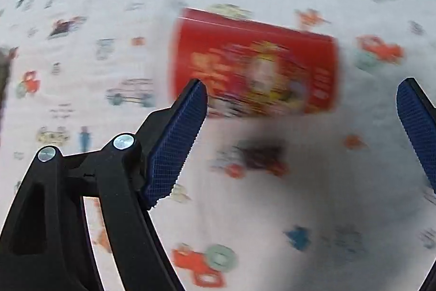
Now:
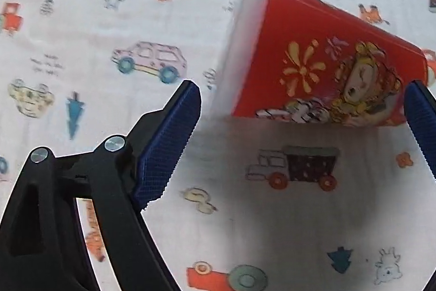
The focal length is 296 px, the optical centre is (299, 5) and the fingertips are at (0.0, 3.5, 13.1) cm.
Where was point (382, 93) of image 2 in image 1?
[288, 82]
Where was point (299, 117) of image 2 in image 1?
[228, 113]
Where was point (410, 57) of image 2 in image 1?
[318, 47]
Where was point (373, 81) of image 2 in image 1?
[275, 72]
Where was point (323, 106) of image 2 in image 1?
[238, 99]
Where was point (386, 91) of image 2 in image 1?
[290, 79]
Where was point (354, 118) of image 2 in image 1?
[272, 107]
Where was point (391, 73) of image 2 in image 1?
[293, 64]
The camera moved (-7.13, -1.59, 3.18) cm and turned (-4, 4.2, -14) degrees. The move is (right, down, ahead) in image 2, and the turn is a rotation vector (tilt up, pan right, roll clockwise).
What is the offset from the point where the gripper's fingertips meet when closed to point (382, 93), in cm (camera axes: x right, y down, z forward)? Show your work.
In image 1: (288, 82)
Lens distortion: small
With the camera's turn undone = (288, 82) rotated by (4, -4.2, 14) degrees = (251, 53)
Disparity in x = 251 − 382 = -131 px
Pixels from centre = 251 − 299 = -48 px
Depth = (focal length × move right − pixels from centre × move ahead) ÷ disparity = (296 × (-7.13) − (-48) × 3.18) ÷ (-131) = (-2110.48 − (-152.64)) ÷ (-131) = -1957.84 ÷ (-131) = 14.9 cm
Right of the camera ≈ 4.5 cm
Down from the camera ≈ 4.7 cm
From the fingertips = (right, down, depth) − fingertips = (4.5, 4.7, 14.9) − (0.0, 3.5, 13.1) = (4.5, 1.2, 1.8) cm
Between the fingers? maybe
